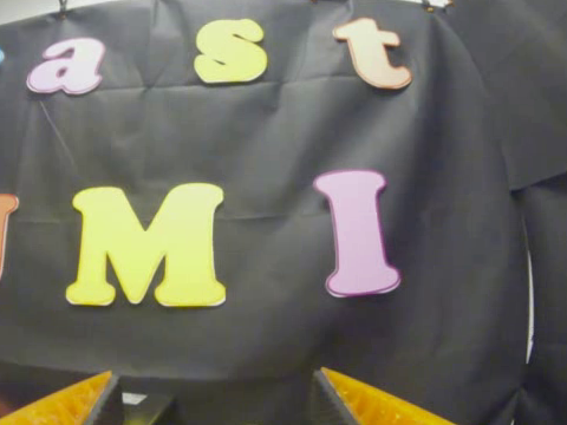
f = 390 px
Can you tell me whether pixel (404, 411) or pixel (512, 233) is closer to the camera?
pixel (404, 411)

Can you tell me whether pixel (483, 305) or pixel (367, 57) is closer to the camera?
pixel (483, 305)

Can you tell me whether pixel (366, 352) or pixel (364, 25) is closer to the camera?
pixel (366, 352)

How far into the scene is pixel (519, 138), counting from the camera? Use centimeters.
75.6 cm

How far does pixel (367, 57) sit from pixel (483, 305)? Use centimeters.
73.0 cm

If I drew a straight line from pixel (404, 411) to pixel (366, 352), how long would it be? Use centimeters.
66.3 cm

